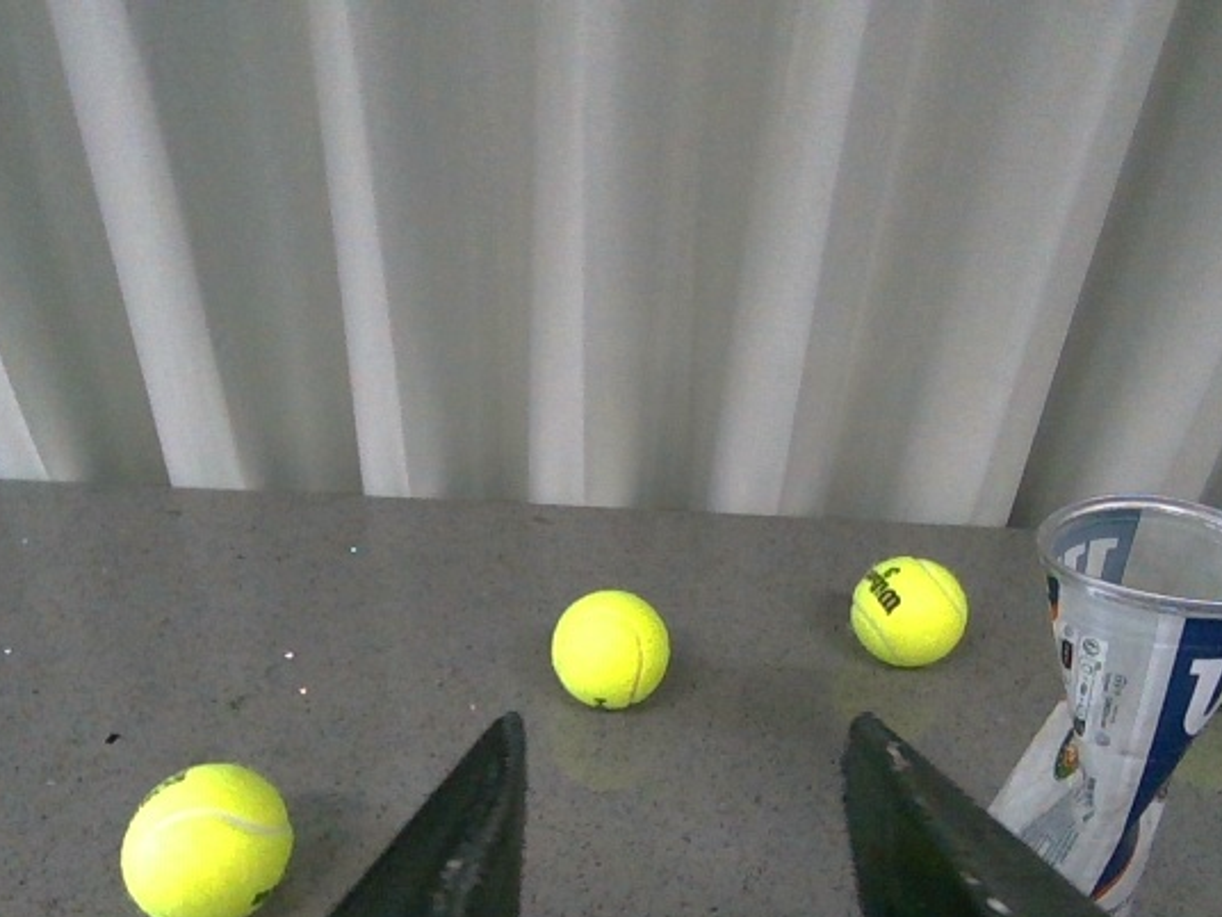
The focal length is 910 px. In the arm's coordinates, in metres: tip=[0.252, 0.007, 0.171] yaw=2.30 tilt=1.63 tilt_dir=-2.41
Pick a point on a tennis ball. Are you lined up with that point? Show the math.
Tennis ball: pixel (210, 838)
Where the gripper would land, going straight down: below the image
Error right in the image ≈ -0.158 m
Error up in the image ≈ 0.197 m
Image right, in the arm's axes = (cos(yaw), sin(yaw)) = (cos(2.30), sin(2.30)) = (-0.666, 0.746)
Image up, in the arm's axes = (-sin(yaw), cos(yaw)) = (-0.746, -0.666)
Move = error right × image right + error up × image up = -0.158 × (-0.666, 0.746) + 0.197 × (-0.746, -0.666) = (-0.042, -0.249) m
Goal = tip + move = (0.252, 0.007) + (-0.042, -0.249) = (0.210, -0.242) m
Length of the move = √((-0.042)² + (-0.249)²) = 0.253 m
Lined up (within 0.02 m)? 0.253 ≥ 0.02, so no
